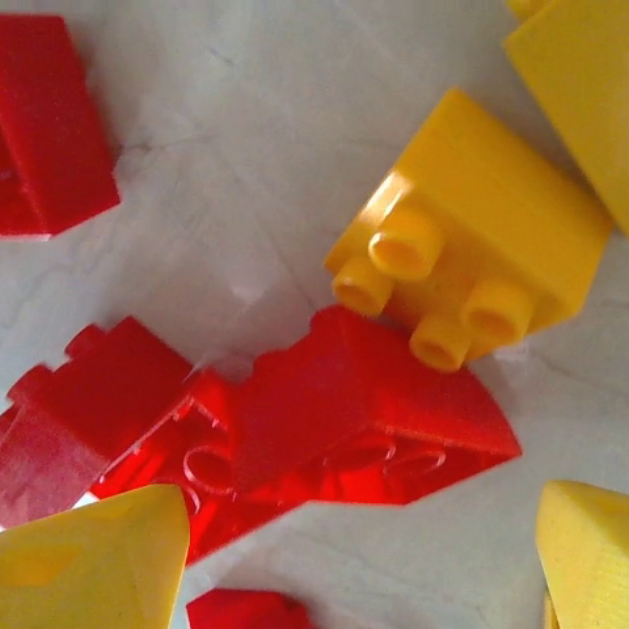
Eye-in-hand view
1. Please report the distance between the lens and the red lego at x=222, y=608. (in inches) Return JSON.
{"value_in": 6}
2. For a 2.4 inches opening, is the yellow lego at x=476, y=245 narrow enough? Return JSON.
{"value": true}
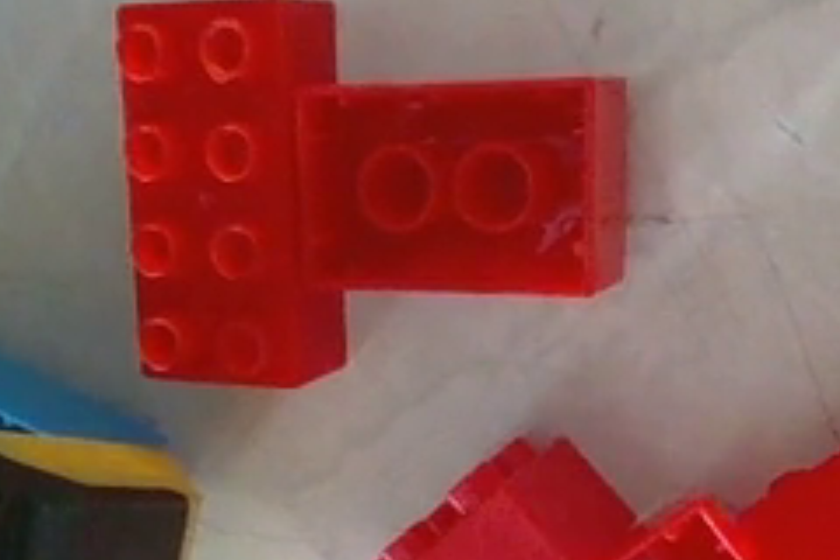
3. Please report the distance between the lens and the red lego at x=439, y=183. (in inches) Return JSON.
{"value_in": 8}
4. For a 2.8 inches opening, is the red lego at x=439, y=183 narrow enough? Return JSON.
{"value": true}
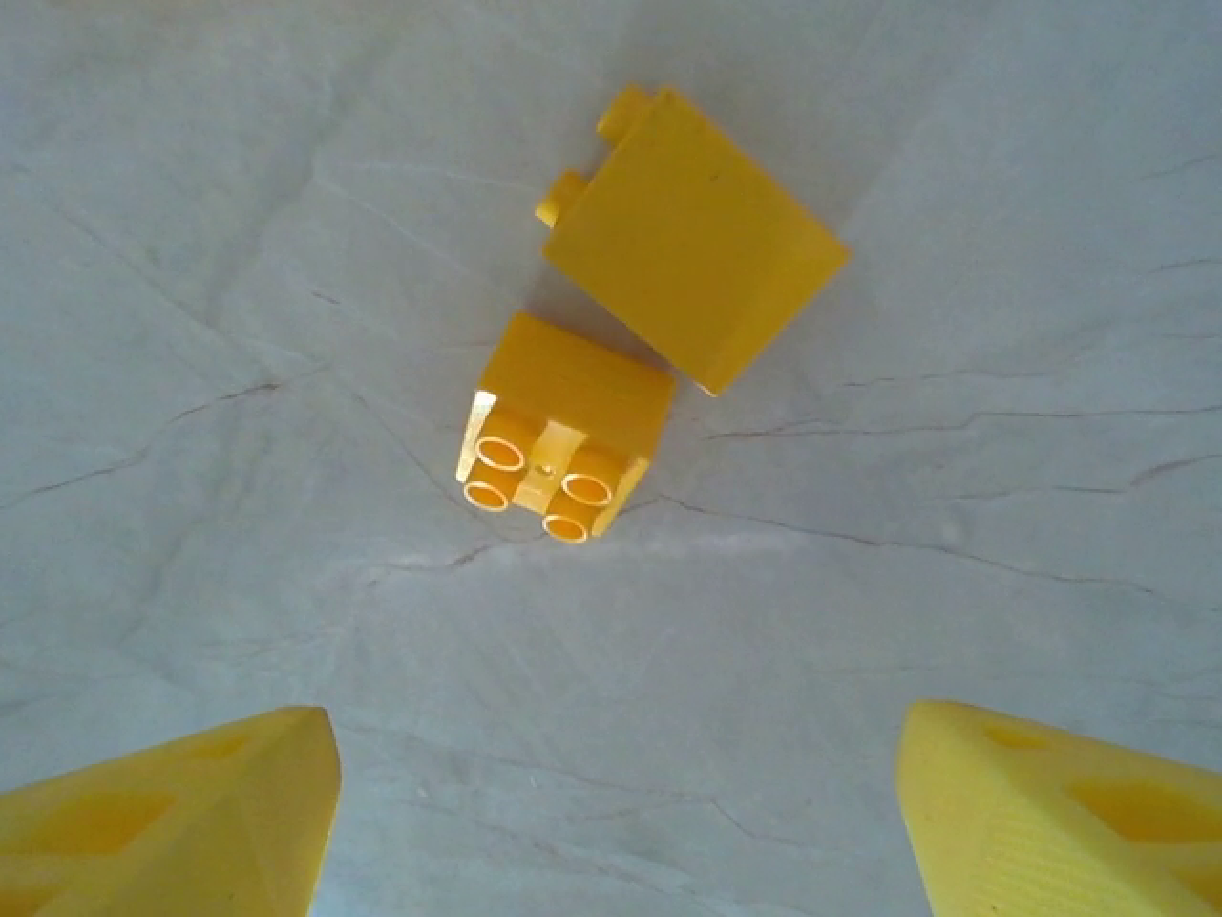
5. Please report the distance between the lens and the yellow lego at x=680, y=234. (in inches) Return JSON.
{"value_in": 5}
